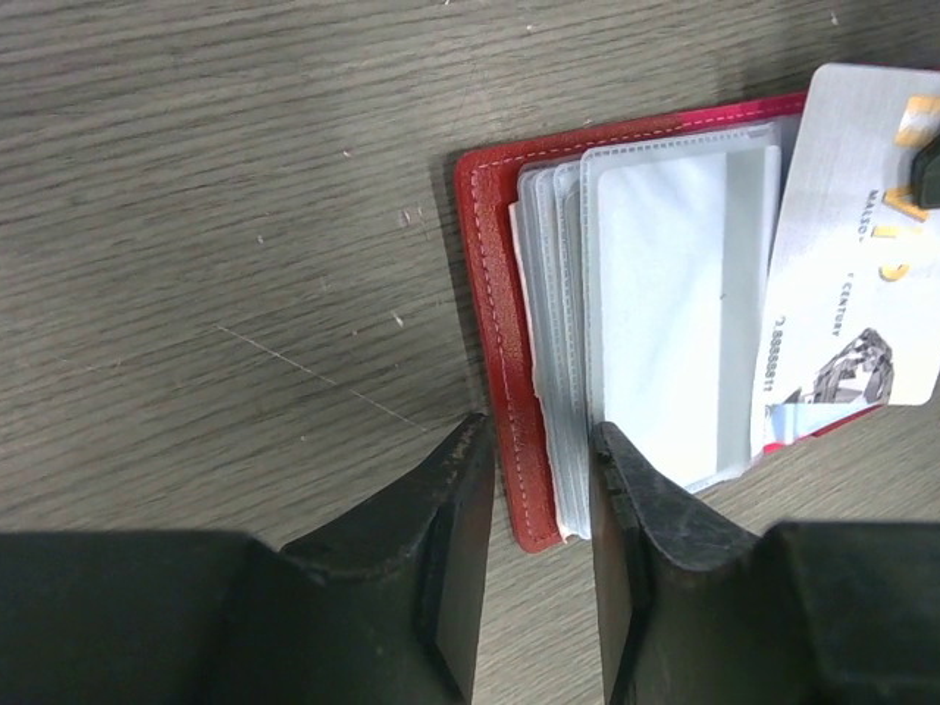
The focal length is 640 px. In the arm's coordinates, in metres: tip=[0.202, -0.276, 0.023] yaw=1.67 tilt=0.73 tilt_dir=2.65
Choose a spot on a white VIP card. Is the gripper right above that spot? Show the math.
White VIP card: pixel (874, 265)
Where the gripper would land: (526, 423)
Error right in the image: about 0.087 m
Error up in the image: about 0.036 m
Image right, in the arm's axes = (cos(yaw), sin(yaw)) = (cos(1.67), sin(1.67)) = (-0.099, 0.995)
Image up, in the arm's axes = (-sin(yaw), cos(yaw)) = (-0.995, -0.099)
Move = error right * image right + error up * image up = 0.087 * (-0.099, 0.995) + 0.036 * (-0.995, -0.099) = (-0.044, 0.083) m
Target = tip + move = (0.202, -0.276) + (-0.044, 0.083) = (0.158, -0.193) m
Distance to move = sqrt((-0.044)^2 + 0.083^2) = 0.094 m
Lined up (within 0.02 m)? 0.094 >= 0.02, so no
